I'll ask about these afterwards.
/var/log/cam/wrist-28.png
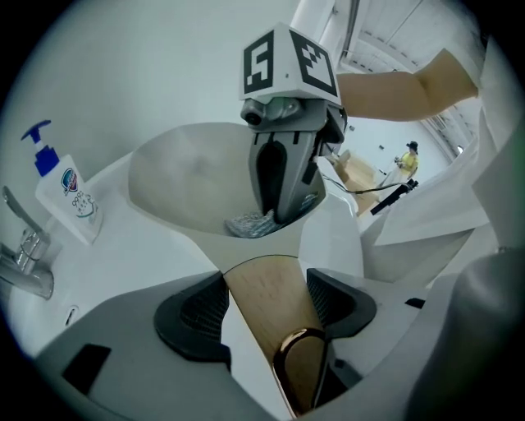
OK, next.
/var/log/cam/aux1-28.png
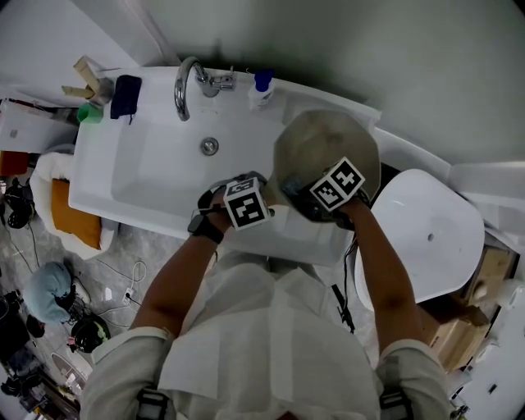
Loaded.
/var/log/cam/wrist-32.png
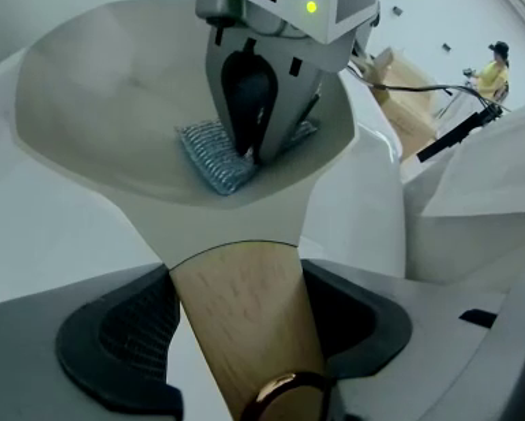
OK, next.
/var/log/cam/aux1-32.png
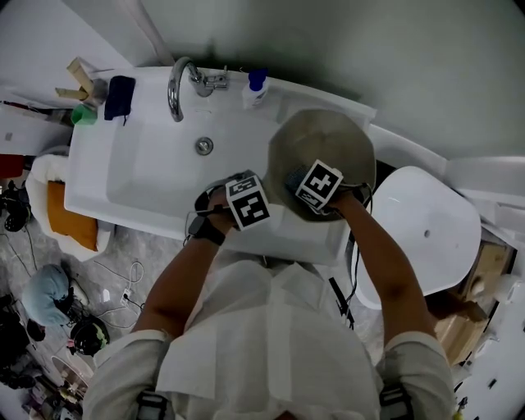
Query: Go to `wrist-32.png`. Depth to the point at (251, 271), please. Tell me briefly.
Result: About 101mm.
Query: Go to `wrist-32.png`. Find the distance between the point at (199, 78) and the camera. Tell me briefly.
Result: Looks like 233mm.
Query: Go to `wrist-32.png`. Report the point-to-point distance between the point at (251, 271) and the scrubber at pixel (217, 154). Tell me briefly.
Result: Roughly 118mm in a straight line.
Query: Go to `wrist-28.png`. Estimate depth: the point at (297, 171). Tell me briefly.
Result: Approximately 111mm.
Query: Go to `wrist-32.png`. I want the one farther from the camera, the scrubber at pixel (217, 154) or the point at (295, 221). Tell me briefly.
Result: Probably the scrubber at pixel (217, 154).
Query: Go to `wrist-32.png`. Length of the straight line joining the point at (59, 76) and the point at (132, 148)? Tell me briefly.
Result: Just about 102mm.
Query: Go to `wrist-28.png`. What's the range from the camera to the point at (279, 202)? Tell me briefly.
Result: Estimated at 133mm.
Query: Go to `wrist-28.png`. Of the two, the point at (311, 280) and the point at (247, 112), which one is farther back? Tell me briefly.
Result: Probably the point at (247, 112).
